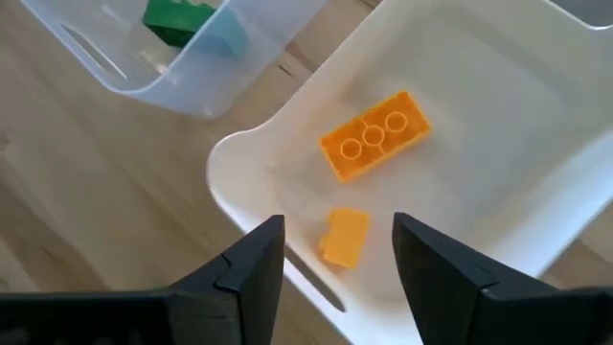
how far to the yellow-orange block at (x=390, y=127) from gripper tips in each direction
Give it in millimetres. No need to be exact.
38 to the right, 14 up and 96 forward
